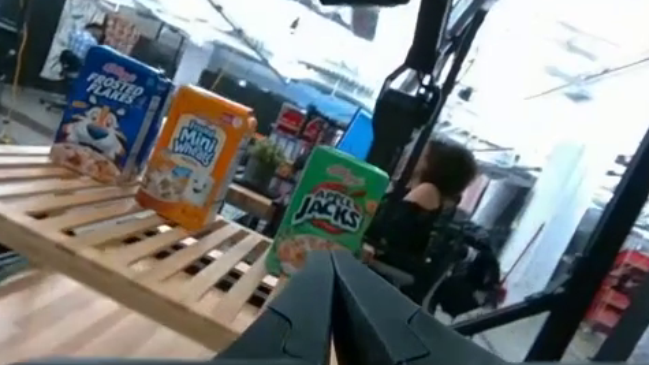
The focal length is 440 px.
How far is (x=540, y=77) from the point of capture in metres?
4.930

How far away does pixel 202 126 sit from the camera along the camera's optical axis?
410 millimetres

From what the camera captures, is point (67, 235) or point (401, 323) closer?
point (401, 323)

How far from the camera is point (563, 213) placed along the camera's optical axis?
16.149 ft

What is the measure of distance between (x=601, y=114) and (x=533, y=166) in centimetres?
83.0

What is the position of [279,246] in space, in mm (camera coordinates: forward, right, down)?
(407, -43, 60)

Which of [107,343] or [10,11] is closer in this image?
[107,343]

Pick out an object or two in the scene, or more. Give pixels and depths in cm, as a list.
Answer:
- blue box [111,111]: 42.6 cm
- orange box [197,152]: 41.0 cm
- green box [331,213]: 40.5 cm

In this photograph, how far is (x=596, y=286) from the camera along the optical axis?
0.697 metres

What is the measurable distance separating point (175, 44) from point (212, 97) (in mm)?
5240

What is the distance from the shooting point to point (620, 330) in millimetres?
3423

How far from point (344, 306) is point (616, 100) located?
18.042 ft

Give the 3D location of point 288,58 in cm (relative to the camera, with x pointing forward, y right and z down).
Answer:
(510.5, -41.9, -142.4)

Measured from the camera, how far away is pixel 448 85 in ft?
5.986

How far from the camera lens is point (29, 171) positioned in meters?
0.366

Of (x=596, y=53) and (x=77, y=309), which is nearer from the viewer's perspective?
(x=77, y=309)

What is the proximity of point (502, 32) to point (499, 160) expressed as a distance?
1.348m

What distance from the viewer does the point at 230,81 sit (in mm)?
5224
